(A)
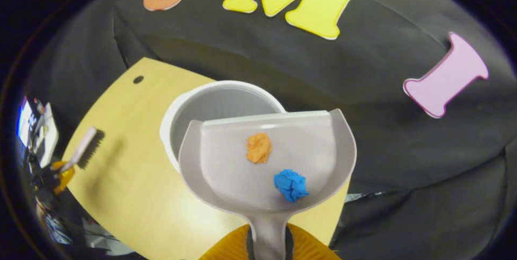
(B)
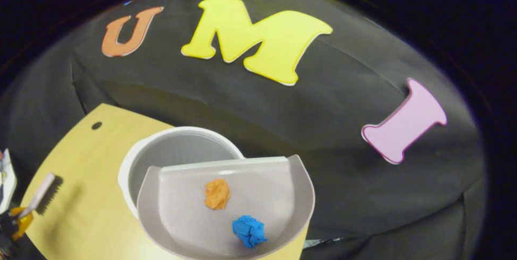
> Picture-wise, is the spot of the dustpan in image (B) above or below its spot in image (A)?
below
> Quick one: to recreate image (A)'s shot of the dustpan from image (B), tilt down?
yes
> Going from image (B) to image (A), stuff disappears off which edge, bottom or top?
top
